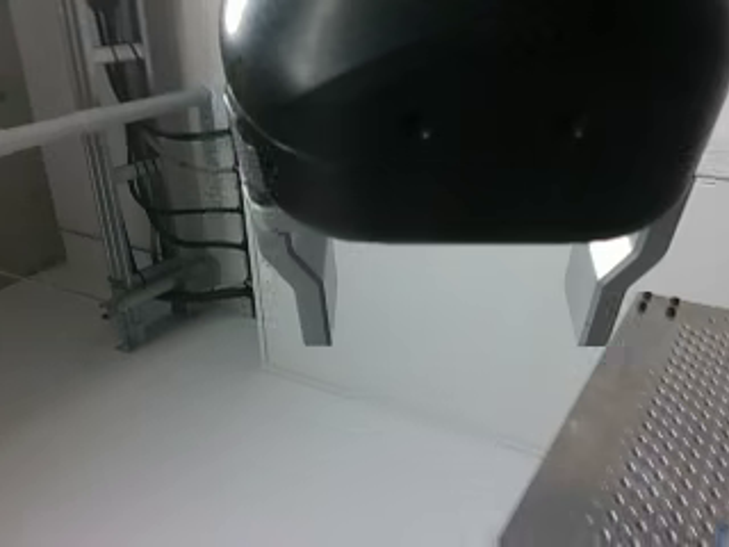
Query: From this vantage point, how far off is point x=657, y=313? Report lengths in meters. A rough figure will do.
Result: 0.75 m
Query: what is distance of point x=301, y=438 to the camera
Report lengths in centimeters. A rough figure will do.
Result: 163 cm
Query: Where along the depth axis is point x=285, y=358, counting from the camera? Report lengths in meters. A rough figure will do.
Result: 1.87 m
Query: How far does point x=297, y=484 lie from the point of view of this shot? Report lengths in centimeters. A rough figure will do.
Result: 149 cm
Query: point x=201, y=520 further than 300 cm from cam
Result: no
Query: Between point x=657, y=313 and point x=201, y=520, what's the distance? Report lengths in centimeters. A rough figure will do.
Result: 103 cm
